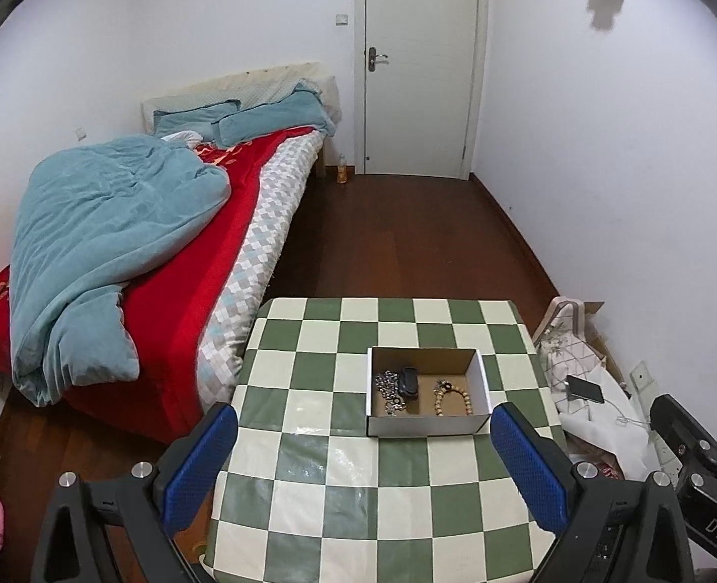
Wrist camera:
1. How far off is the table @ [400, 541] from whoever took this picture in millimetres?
around 301mm
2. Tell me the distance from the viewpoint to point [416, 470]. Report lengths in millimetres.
around 379mm
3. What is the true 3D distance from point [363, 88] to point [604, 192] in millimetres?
around 1693mm
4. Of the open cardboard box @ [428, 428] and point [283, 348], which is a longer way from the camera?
point [283, 348]
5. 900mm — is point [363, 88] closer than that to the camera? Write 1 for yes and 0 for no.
0
